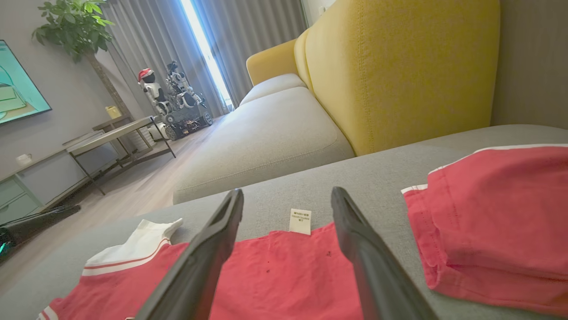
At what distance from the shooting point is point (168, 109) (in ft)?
10.928

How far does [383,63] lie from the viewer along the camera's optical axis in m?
0.432

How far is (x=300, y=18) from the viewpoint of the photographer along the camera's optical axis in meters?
3.088

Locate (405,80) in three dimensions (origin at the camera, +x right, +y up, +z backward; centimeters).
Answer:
(24.7, 19.9, -44.2)

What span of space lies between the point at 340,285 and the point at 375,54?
43.3cm

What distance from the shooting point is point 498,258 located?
143mm

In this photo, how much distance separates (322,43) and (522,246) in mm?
754

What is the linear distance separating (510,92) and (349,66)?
0.339 meters

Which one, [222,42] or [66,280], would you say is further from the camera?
[222,42]

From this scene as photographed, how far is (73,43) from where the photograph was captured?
2.440m

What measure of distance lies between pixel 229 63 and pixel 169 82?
3.054 feet

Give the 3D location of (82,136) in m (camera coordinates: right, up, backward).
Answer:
(-2.213, 0.450, -2.319)

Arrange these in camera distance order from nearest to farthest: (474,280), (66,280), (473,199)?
(474,280) < (473,199) < (66,280)

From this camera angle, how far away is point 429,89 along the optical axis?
17.68 inches

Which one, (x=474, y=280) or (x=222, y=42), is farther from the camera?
(x=222, y=42)

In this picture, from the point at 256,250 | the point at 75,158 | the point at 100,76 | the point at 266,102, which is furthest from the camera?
the point at 100,76

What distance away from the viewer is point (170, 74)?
3136mm

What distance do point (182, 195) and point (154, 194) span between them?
1.168 meters

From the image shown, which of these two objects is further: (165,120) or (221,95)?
(221,95)

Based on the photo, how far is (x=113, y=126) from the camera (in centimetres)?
258.8

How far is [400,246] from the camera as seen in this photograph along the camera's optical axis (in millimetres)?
208

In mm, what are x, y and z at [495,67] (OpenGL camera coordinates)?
(435, 226, -429)

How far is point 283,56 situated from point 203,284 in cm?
282.5
